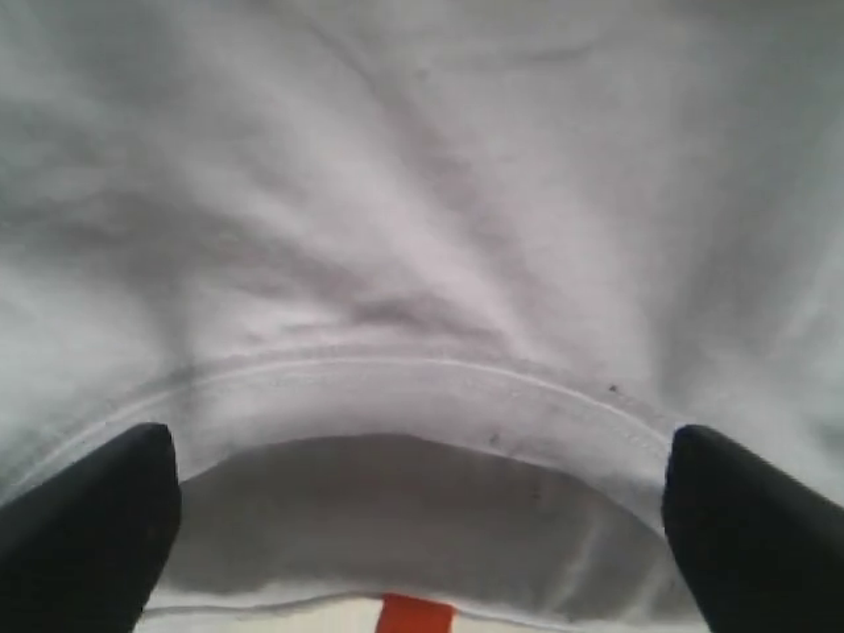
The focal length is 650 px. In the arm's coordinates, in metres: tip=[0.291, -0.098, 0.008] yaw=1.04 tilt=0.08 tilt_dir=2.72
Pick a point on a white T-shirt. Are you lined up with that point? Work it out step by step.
White T-shirt: pixel (472, 227)
Spot straight below the gripper: (417, 388)
Gap right in the picture ≈ 0.011 m
Gap up in the picture ≈ 0.038 m
Picture right, in the arm's axes = (cos(yaw), sin(yaw)) = (cos(1.04), sin(1.04)) = (0.506, 0.862)
Picture up, in the arm's axes = (-sin(yaw), cos(yaw)) = (-0.862, 0.506)
Move = gap right · picture right + gap up · picture up = 0.011 · (0.506, 0.862) + 0.038 · (-0.862, 0.506) = (-0.027, 0.029) m
New position = tip + move = (0.291, -0.098) + (-0.027, 0.029) = (0.264, -0.069) m
Distance to move = √((-0.027)² + 0.029²) = 0.040 m
Lined up (within 0.02 m)? 0.040 ≥ 0.02, so no
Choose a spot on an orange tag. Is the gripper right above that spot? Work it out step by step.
Orange tag: pixel (405, 613)
Spot straight below the gripper: (417, 388)
Gap right in the picture ≈ -0.002 m
Gap up in the picture ≈ -0.057 m
Picture right, in the arm's axes = (cos(yaw), sin(yaw)) = (cos(1.04), sin(1.04)) = (0.506, 0.862)
Picture up, in the arm's axes = (-sin(yaw), cos(yaw)) = (-0.862, 0.506)
Move = gap right · picture right + gap up · picture up = -0.002 · (0.506, 0.862) + (-0.057) · (-0.862, 0.506) = (0.048, -0.031) m
New position = tip + move = (0.291, -0.098) + (0.048, -0.031) = (0.339, -0.129) m
Distance to move = √(0.048² + (-0.031)²) = 0.057 m
Lined up (within 0.02 m)? 0.057 ≥ 0.02, so no
